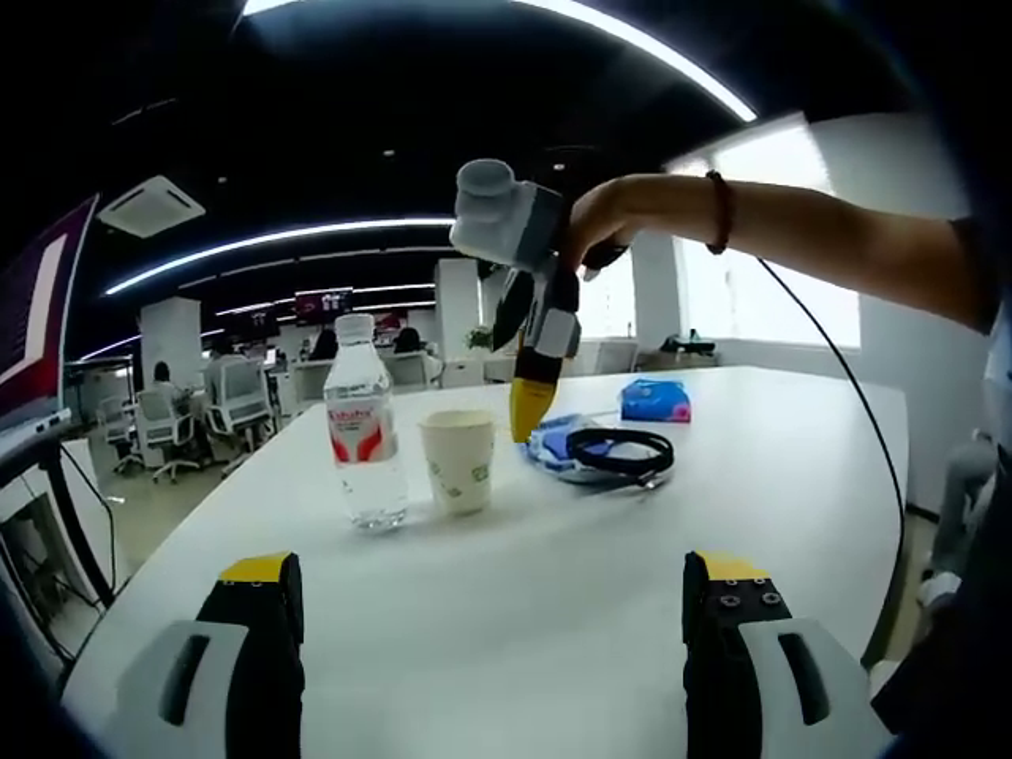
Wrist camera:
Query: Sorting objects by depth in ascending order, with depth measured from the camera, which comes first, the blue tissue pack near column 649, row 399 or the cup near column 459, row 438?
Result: the cup
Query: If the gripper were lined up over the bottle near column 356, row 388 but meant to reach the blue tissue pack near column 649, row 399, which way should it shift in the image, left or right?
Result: right
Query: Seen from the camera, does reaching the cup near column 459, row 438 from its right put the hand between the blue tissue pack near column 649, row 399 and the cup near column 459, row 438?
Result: yes
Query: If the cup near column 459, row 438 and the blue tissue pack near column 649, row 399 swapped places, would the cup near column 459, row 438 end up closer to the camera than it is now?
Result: no
